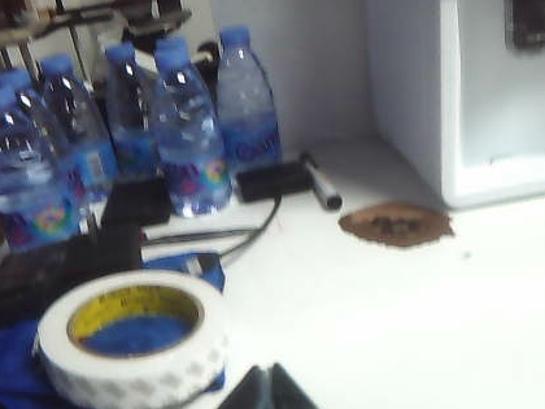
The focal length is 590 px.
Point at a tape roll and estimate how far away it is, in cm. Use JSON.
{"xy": [139, 379], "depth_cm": 33.2}
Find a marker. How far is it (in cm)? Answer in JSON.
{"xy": [326, 194], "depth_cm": 58.3}
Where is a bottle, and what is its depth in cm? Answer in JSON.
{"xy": [26, 185], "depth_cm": 54.2}
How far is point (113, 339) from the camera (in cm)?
39.3
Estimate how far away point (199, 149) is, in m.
0.59
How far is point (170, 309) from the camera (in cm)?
41.1
